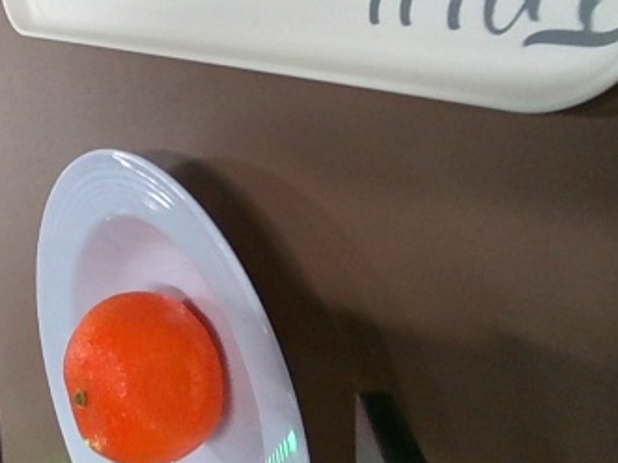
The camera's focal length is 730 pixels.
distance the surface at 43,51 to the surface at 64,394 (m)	0.20
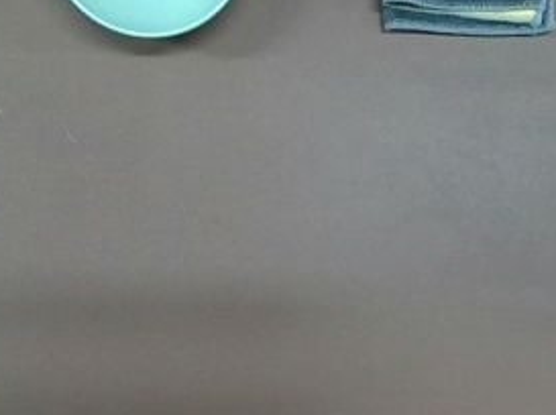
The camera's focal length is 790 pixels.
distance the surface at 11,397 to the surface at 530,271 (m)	0.41
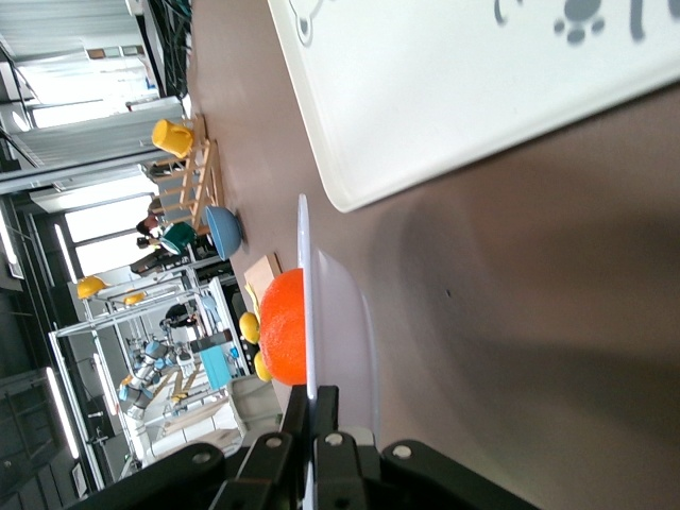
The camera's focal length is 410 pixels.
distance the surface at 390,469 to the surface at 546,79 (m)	0.17
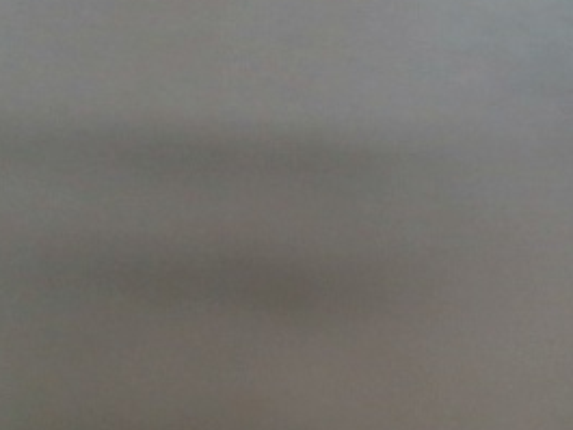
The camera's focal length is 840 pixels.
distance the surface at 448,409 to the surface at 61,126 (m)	0.34
